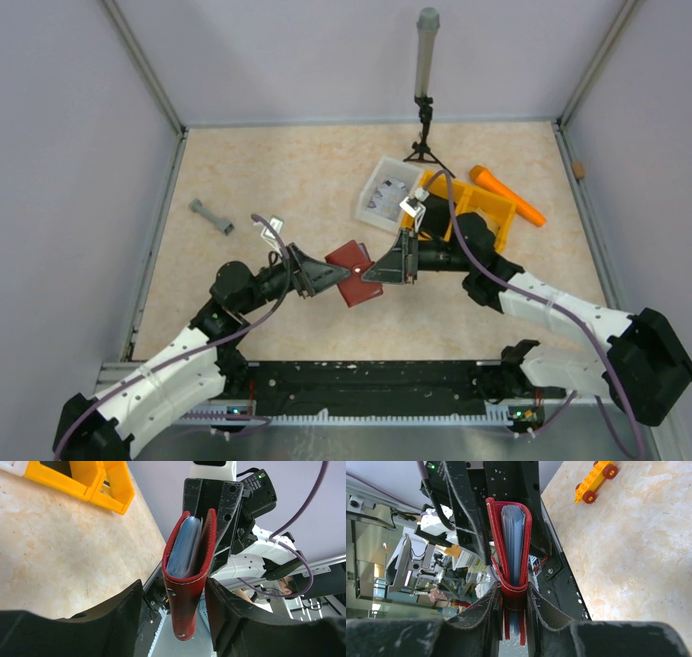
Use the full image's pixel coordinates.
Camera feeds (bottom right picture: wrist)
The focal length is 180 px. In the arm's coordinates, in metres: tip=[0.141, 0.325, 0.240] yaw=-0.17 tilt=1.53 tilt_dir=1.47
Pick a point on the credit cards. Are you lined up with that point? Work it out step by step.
Credit cards: at (513, 543)
Where the gripper would land if lowered vertically: (652, 624)
Error right in the image: about 0.035 m (measured in the arm's xy plane; from this camera angle, the point appears left of the landing spot)
Error up in the image: about 0.010 m
Image right, in the arm's axes = (cos(yaw), sin(yaw)) = (cos(-0.17), sin(-0.17)) = (0.986, -0.169)
Image up, in the arm's axes = (-sin(yaw), cos(yaw)) = (0.169, 0.986)
Move = error right * image right + error up * image up = 0.035 * (0.986, -0.169) + 0.010 * (0.169, 0.986) = (0.036, 0.004) m
Target = tip + move = (0.141, 0.325) + (0.036, 0.004) = (0.177, 0.329) m
Length of the move = sqrt(0.036^2 + 0.004^2) = 0.036 m
Lined up (within 0.02 m)? 0.036 >= 0.02, so no
